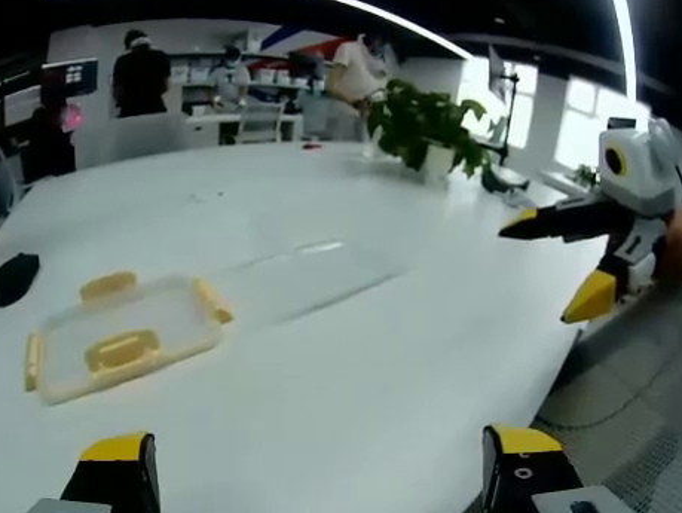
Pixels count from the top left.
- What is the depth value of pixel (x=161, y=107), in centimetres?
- 201.0 centimetres or so.
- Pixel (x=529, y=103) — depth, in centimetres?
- It's 449.7 centimetres away.
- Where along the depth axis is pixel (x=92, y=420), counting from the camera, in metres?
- That's 0.144 metres.
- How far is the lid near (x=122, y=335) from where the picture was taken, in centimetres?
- Roughly 17.8 centimetres.
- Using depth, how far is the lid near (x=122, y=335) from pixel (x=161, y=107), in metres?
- Around 2.551 metres.
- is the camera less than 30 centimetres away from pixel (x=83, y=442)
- yes
